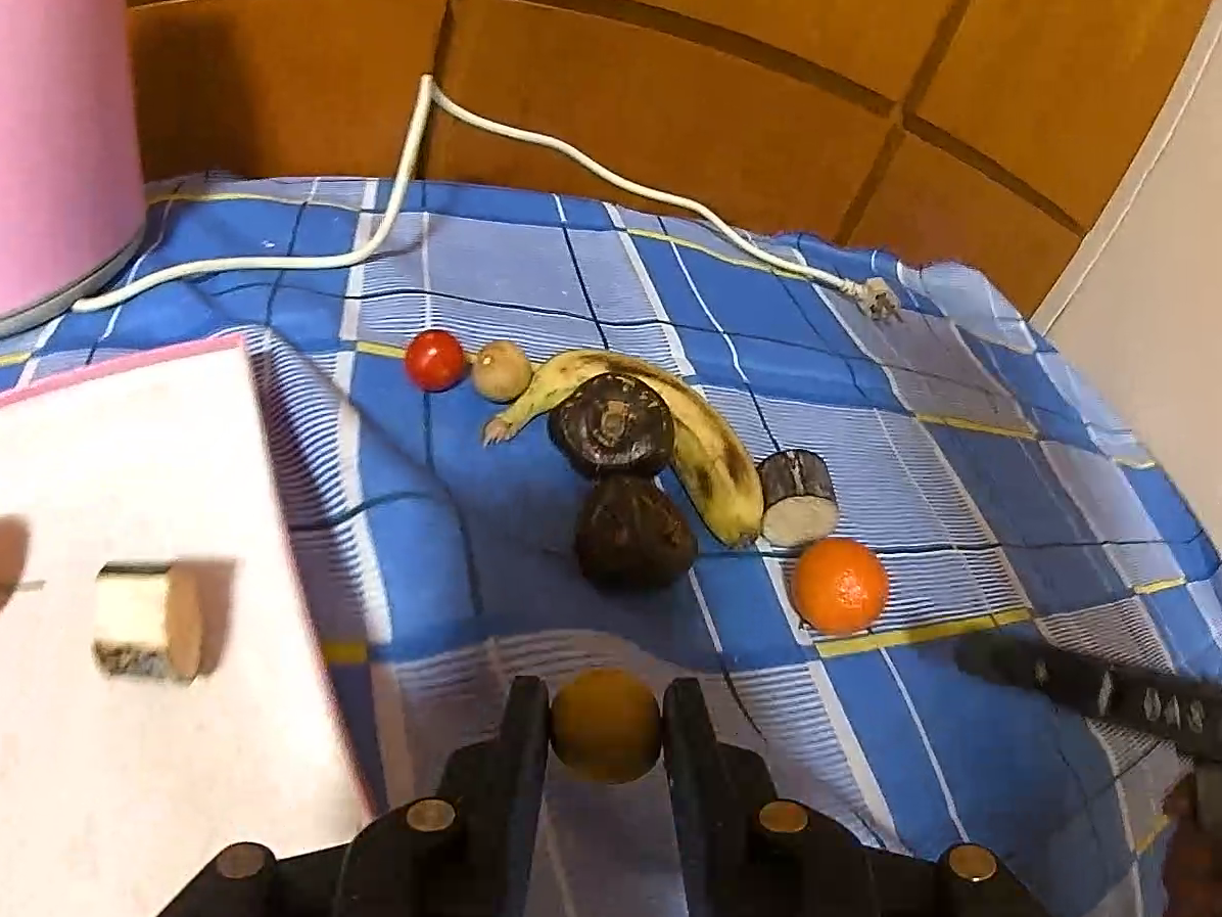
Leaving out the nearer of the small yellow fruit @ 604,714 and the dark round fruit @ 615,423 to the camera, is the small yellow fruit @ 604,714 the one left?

No

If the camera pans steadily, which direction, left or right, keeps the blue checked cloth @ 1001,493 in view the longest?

Right

